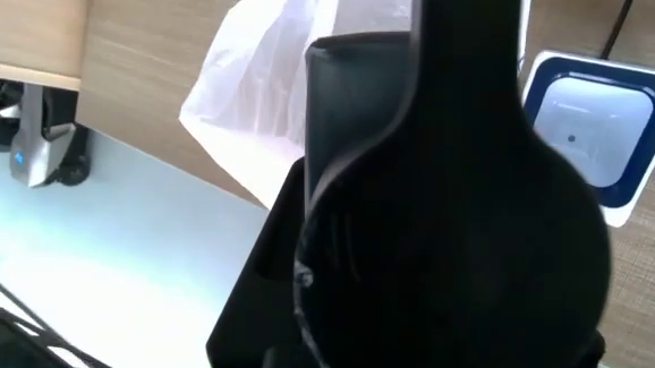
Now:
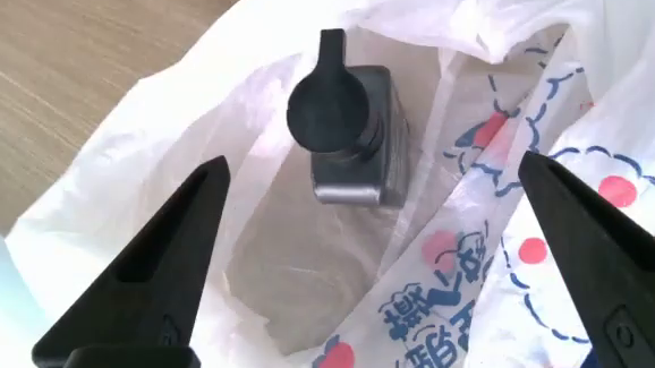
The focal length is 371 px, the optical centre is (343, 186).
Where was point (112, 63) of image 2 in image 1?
[196, 20]
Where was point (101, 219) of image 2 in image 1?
[223, 102]
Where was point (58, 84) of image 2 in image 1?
[163, 44]
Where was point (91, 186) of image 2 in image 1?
[214, 83]
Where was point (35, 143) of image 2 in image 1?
[158, 88]
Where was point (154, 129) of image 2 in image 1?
[242, 43]
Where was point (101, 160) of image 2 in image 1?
[215, 68]
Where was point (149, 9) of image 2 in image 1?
out of view
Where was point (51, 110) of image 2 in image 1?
[163, 63]
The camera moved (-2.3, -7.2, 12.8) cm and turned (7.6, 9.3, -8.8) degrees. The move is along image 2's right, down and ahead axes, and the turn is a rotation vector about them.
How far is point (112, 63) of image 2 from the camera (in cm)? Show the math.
Match in image 1: (196, 20)
Lens distortion: small
Corrected for the turn = (196, 20) rotated by (-7.6, -9.3, 8.8) degrees = (157, 41)
Shift in x = 157 - 112 = 45 px
Pixels from centre = 157 - 343 = -186 px
Depth = (focal length * move right - pixels from centre * move ahead) / shift = (371 * (-2.3) - (-186) * 12.8) / 45 = (-853.3 - (-2380.8)) / 45 = 1527.5 / 45 = 33.9 cm
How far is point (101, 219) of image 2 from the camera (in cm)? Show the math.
Match in image 1: (223, 102)
Lens distortion: small
Corrected for the turn = (223, 102) rotated by (-7.6, -9.3, 8.8) degrees = (168, 126)
Shift in y = 126 - 219 = -93 px
Pixels from centre = 126 - 186 = -60 px
Depth = (focal length * move down - pixels from centre * move ahead) / shift = (371 * (-7.2) - (-60) * 12.8) / (-93) = (-2671.2 - (-768)) / (-93) = -1903.2 / (-93) = 20.5 cm
